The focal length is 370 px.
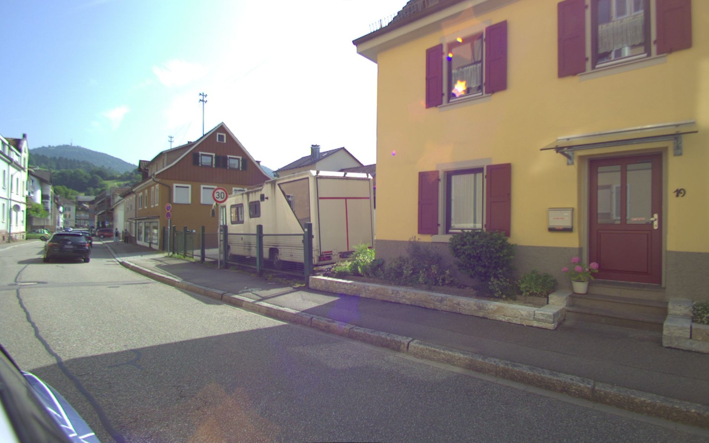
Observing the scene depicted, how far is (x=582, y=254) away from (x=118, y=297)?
973cm

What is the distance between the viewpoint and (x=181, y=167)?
88.9 feet

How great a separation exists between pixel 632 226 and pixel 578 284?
4.23ft

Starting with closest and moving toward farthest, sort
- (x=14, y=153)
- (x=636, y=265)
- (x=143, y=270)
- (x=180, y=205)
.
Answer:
(x=636, y=265)
(x=143, y=270)
(x=180, y=205)
(x=14, y=153)

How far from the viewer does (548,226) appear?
656cm

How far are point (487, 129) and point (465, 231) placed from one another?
2047mm

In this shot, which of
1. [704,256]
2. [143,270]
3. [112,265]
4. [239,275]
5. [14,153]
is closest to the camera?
[704,256]

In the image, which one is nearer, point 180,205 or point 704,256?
point 704,256

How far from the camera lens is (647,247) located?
19.8 feet

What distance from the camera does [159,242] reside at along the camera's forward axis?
87.1 ft

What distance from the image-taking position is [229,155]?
29271mm

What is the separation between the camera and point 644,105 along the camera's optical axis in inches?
225

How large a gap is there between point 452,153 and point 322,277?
4121 millimetres

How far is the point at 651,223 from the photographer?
601cm

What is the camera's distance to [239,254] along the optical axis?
51.2 feet

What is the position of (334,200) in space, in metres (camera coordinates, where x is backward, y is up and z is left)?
(-11.38, 0.59, 0.44)

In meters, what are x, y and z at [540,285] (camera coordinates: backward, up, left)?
(-6.05, -1.05, -3.14)

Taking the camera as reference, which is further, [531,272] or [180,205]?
[180,205]

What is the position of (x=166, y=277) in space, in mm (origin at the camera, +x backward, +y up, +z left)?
(-11978, -1799, 5927)

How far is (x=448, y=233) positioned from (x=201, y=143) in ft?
80.8

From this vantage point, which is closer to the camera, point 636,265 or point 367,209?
point 636,265

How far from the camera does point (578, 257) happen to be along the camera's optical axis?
6.17 m

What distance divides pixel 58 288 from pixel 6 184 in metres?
39.8
